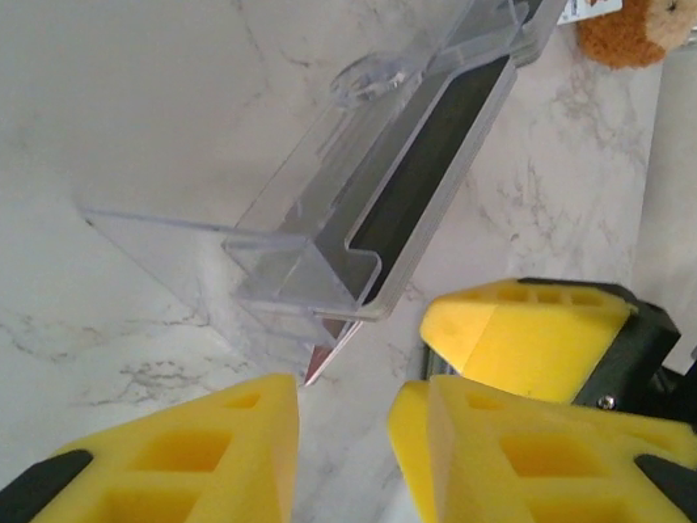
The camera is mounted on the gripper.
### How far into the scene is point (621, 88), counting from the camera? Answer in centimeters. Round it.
57 cm

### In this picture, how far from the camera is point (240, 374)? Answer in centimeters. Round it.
21 cm

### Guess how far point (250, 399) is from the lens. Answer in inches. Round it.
3 in

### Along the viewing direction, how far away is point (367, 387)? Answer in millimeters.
271 mm

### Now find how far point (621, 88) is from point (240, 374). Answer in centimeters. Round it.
56 cm

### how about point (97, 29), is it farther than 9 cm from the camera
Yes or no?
yes

